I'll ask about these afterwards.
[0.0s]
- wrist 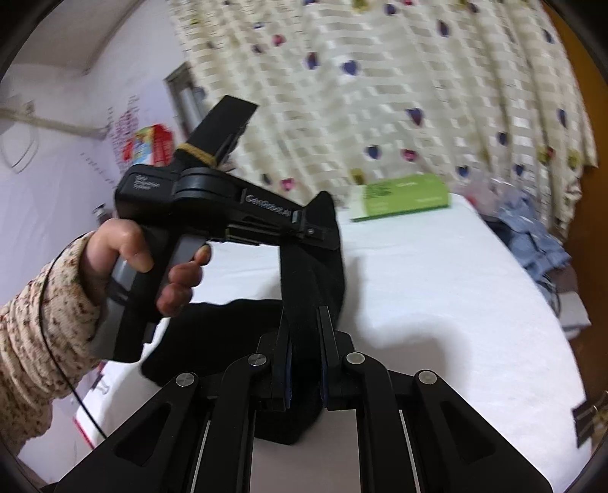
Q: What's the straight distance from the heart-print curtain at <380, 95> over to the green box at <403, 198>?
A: 13 inches
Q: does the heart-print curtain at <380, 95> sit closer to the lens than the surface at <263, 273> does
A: no
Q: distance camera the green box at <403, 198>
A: 18 inches
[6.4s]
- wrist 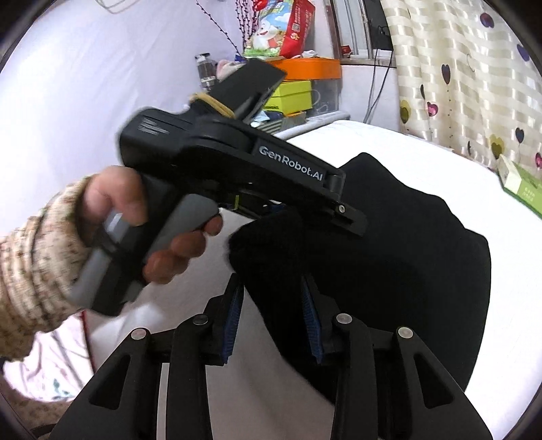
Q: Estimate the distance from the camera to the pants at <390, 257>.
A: 6 inches
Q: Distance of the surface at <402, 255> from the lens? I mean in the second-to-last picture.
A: 14 inches
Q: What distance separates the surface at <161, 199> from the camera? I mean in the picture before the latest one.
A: 4 inches
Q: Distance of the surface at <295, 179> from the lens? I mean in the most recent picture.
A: 3 inches
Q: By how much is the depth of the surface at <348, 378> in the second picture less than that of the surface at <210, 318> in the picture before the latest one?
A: 12 inches
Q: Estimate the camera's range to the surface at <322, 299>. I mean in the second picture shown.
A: 4 inches
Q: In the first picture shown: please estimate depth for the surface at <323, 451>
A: 6 inches
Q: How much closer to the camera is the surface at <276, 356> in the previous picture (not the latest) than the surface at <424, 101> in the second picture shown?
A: 11 inches
